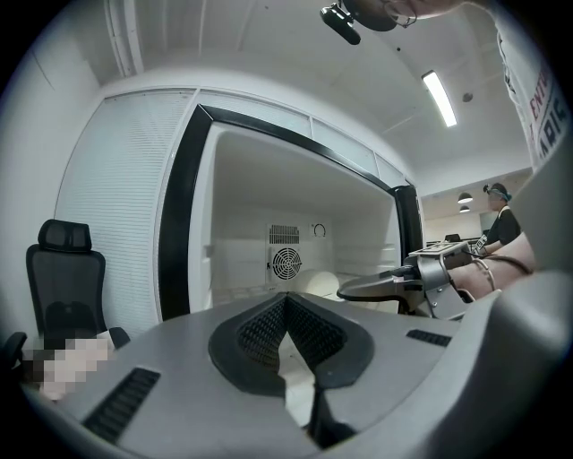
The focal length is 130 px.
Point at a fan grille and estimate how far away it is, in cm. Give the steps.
Position in the image: (285, 263)
Opposite edges: (281, 279), (291, 248)
Span in the image = √((291 - 281)² + (279 - 248)²) = 33 px
Real span ≈ 8.0 cm
Depth = focal length · real span / span in the image = 130 · 8.0 / 33 = 31.5 cm
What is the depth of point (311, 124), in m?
1.122
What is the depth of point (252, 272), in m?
0.290
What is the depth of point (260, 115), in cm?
92.1
